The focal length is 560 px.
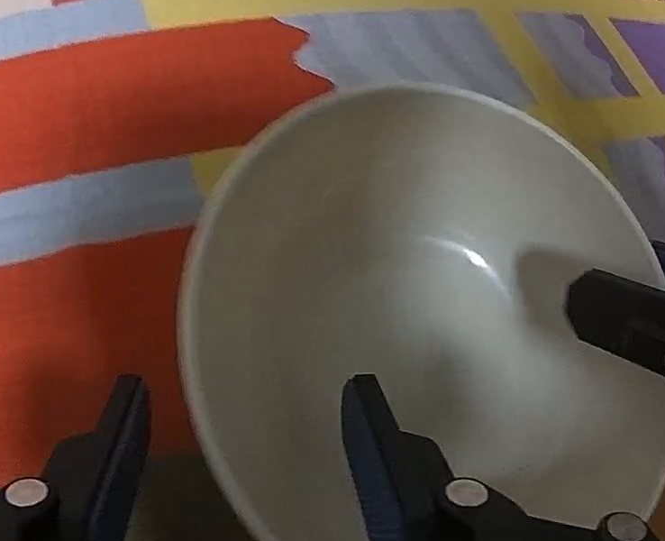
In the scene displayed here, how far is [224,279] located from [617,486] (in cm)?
10.8

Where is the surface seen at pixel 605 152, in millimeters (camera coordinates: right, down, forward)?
(123, -50, 223)

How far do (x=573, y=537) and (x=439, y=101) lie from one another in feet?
0.34

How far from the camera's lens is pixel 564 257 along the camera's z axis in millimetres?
148

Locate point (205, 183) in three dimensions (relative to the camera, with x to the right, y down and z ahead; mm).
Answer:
(-38, -27, 164)

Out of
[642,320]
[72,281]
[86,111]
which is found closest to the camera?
[642,320]

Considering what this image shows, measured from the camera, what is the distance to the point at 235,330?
4.50 inches

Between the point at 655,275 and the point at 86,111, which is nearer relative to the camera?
the point at 655,275

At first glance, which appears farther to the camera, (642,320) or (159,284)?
(159,284)

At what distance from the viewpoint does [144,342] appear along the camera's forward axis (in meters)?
0.14

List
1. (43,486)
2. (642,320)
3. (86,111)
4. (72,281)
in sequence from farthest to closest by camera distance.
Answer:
(86,111), (72,281), (642,320), (43,486)

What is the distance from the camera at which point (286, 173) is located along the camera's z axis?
0.12 metres

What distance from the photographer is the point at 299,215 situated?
133 mm

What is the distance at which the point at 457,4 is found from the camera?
0.23 meters

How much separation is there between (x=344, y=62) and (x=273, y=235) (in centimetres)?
10.2

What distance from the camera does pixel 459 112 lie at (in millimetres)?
138

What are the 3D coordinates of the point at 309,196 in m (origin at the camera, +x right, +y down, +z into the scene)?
(-0.005, -0.018, 0.133)

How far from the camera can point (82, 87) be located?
16.6 cm

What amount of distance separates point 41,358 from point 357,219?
0.09 meters

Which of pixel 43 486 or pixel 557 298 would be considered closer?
pixel 43 486

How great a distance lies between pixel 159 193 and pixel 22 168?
45mm

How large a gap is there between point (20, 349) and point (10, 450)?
0.03 m

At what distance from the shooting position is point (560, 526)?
0.256 feet
